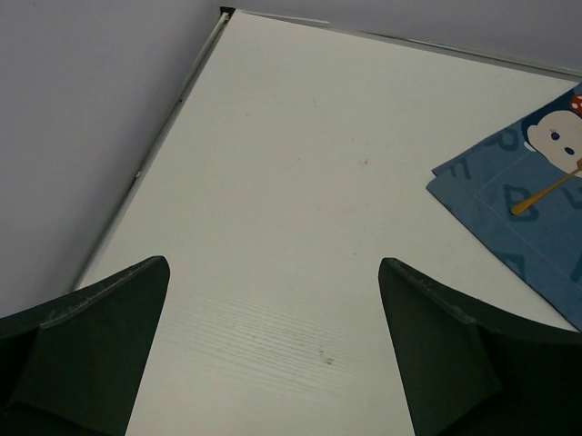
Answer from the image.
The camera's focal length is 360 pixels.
> quick q: point (205, 269) farther from cam than the fork @ (546, 191)? Yes or no?
No.
> How far does point (525, 53) lie from the point of view of this shot (inches)?
Somewhere near 25.1 inches.
> So how much further back is point (234, 159) than point (274, 314), then (inches)?
Close to 4.0 inches.
> Point (357, 64) farther than point (121, 88) by (inches)?
It's 6.2 inches deeper.
> Depth to point (139, 352), please. (in inches)
4.7 inches from the camera.
